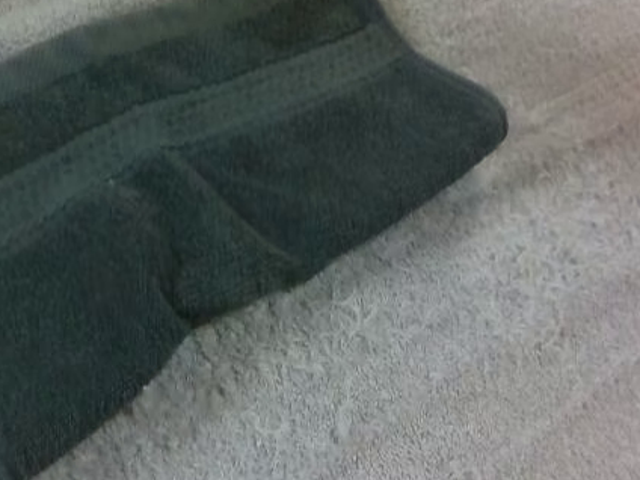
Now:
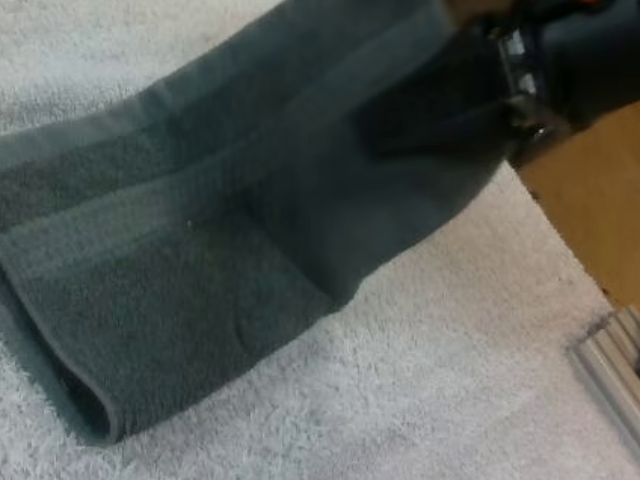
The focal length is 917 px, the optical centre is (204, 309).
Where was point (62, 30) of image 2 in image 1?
out of view
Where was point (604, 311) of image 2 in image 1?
out of view
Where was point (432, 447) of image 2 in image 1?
out of view
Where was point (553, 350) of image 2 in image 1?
out of view
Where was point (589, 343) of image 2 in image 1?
out of view
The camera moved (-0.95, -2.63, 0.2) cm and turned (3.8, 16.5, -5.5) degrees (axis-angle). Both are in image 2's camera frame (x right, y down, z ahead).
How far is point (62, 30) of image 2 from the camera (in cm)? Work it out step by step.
Same point in image 1: out of view, so can't triangulate
Depth ≈ 46.1 cm
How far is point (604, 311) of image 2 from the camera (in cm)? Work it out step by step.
Same point in image 1: out of view, so can't triangulate
Depth ≈ 63.7 cm
